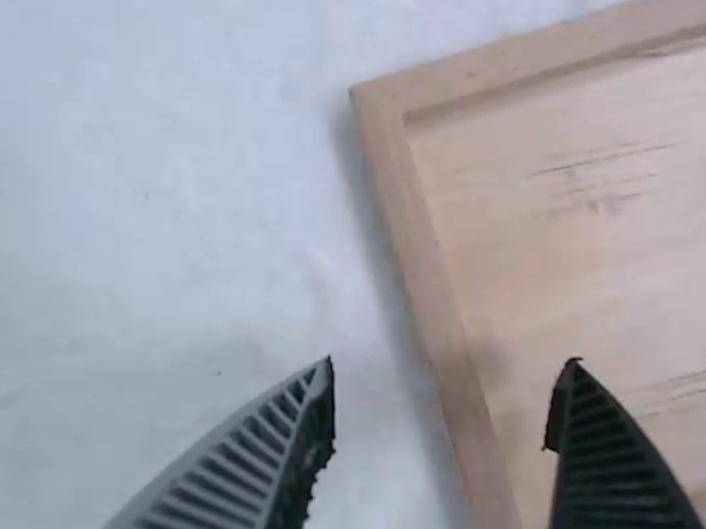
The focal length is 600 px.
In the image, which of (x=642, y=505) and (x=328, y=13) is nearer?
(x=642, y=505)

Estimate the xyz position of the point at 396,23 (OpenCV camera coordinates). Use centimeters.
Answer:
(1.0, -5.8, 14.5)

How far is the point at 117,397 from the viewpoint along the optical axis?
144 millimetres

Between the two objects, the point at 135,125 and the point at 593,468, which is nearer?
the point at 593,468

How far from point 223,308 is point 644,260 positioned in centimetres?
9.9

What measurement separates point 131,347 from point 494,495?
0.300 feet

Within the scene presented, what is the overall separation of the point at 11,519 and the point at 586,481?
0.131 meters

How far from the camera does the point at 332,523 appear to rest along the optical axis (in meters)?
0.141

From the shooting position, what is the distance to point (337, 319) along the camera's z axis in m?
0.143

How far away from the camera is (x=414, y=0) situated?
0.145 m

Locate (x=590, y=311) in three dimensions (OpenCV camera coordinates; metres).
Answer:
(0.055, 0.011, 0.139)

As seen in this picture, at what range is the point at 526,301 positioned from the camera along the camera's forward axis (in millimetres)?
140

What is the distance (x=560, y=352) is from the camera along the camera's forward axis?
0.139 m

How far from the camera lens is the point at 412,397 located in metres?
0.141

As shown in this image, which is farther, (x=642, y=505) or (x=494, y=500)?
(x=494, y=500)

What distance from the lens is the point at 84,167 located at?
14.7 centimetres

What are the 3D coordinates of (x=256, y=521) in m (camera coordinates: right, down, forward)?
(-0.014, 0.036, 0.085)

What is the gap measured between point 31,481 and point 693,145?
17.5 cm

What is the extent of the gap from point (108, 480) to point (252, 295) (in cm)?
5.5

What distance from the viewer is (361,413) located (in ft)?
0.465

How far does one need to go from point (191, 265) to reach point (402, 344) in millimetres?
54
